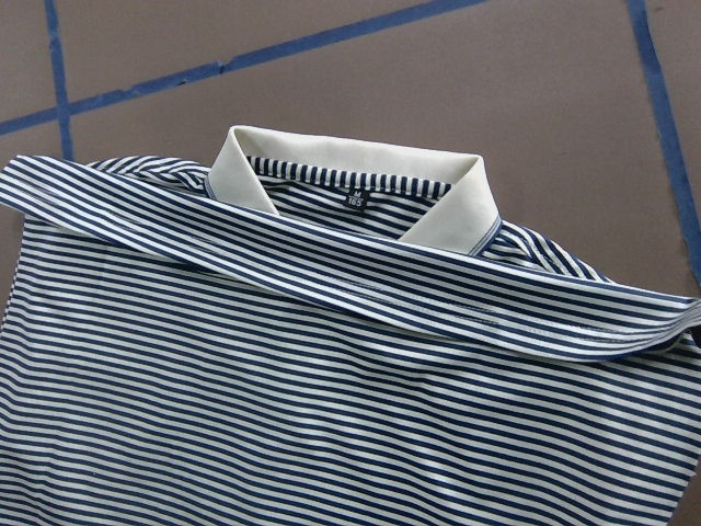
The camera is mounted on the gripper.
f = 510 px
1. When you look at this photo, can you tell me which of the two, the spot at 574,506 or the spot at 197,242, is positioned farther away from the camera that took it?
spot at 197,242
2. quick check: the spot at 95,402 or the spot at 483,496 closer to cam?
spot at 483,496
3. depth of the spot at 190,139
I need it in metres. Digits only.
0.35
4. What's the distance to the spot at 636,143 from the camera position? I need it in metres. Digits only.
0.30
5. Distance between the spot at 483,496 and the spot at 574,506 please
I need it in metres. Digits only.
0.05
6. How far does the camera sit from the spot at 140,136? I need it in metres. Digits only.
0.36
